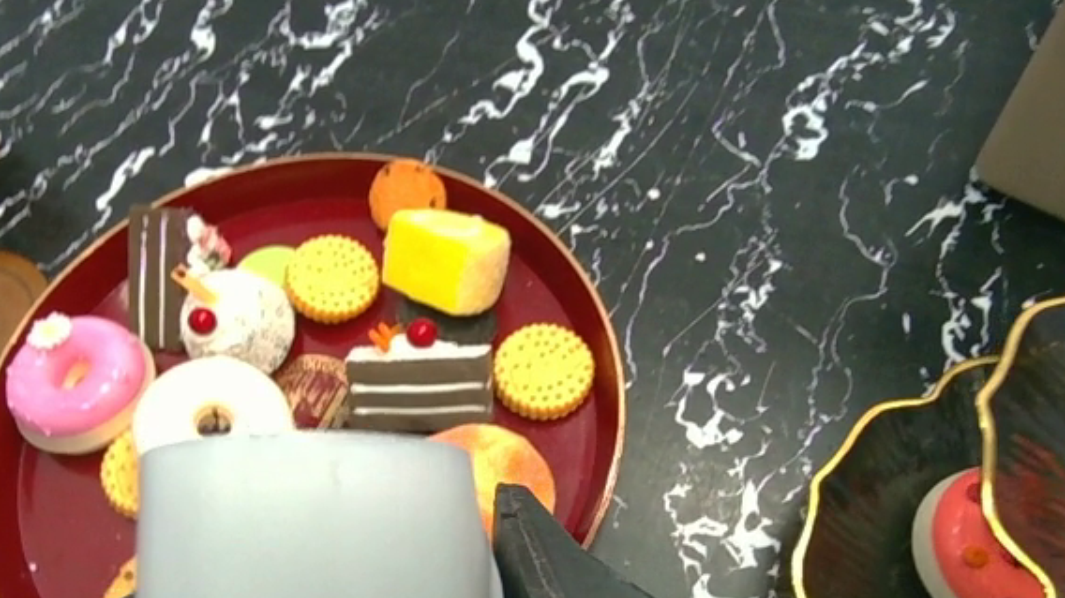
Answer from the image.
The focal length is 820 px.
sensor-to-yellow cake at (447, 248) distance: 36.8 centimeters
gripper opening for the yellow cake at (447, 248): 5.9 centimeters
